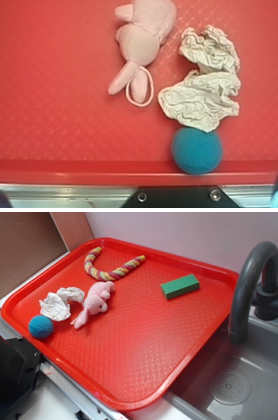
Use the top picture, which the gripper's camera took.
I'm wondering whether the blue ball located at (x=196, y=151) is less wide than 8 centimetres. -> Yes.
